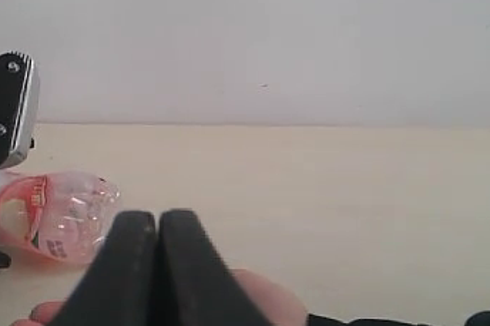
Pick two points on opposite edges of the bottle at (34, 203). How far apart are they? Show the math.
Physical size ≈ 5.3 cm
Endpoints: (25, 248), (40, 176)
Size in pixels = √((40 - 25)² + (248 - 176)²) = 74 px
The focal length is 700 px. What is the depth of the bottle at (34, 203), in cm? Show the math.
Distance = focal length × physical size / size in pixels = 700 × 5.3 / 74 = 50.1 cm
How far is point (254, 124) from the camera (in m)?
0.714
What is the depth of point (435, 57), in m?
0.633
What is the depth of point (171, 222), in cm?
11.0
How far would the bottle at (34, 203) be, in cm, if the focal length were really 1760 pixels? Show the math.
Distance = focal length × physical size / size in pixels = 1760 × 5.3 / 74 = 126.1 cm
